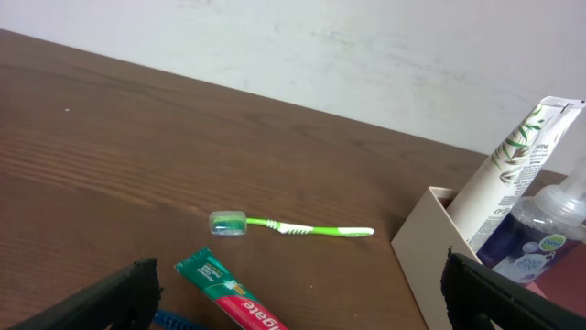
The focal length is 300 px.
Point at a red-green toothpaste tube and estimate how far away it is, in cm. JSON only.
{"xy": [200, 267], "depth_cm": 25.8}
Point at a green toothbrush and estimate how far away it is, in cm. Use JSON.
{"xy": [229, 221], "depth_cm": 30.7}
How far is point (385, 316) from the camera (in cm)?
28.0
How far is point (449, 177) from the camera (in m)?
0.54
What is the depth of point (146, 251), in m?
0.27
